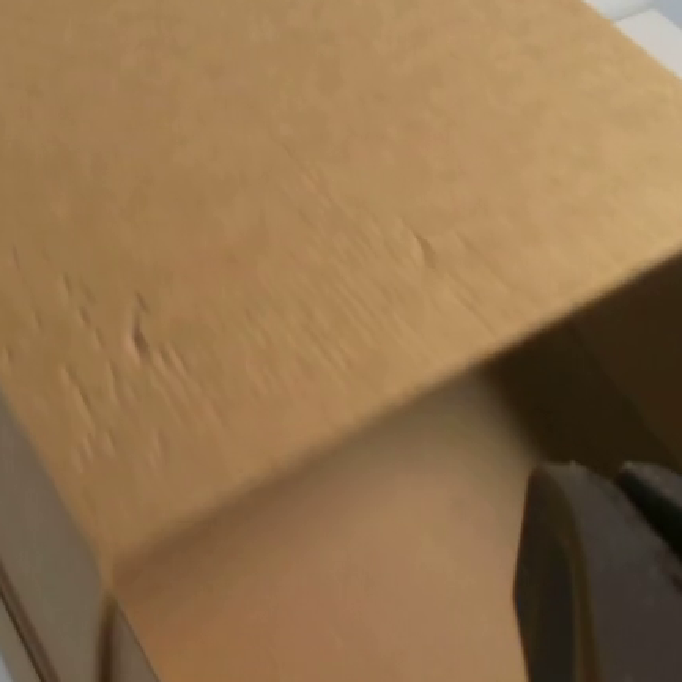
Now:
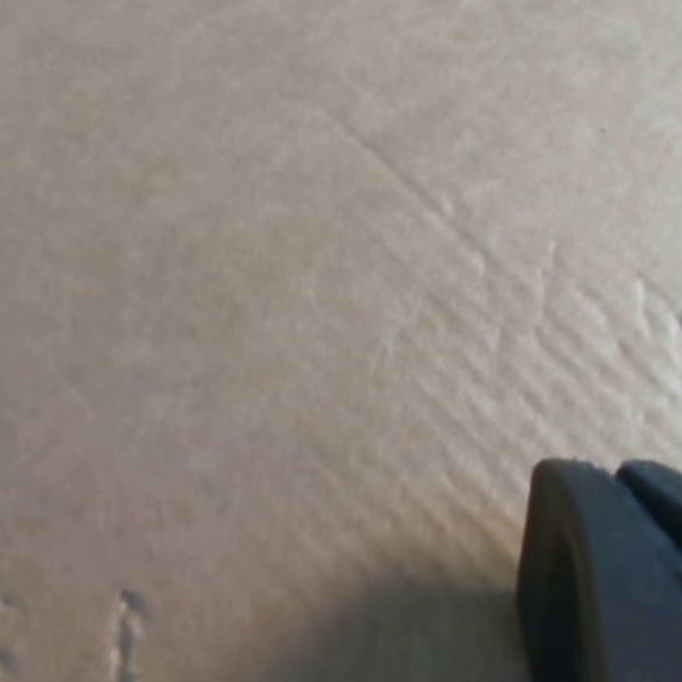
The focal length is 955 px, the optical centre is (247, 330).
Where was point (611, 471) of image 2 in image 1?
on the gripper
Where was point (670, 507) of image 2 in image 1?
on the gripper
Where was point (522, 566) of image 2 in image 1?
on the gripper
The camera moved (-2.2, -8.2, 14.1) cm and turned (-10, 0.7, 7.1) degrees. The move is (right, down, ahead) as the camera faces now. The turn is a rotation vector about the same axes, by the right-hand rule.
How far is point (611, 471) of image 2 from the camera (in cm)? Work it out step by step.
Same point in image 1: it moves with the camera, so can't triangulate
Depth ~ 12.8 cm
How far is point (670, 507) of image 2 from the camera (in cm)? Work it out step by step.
Same point in image 1: it moves with the camera, so can't triangulate
Depth ~ 10.2 cm
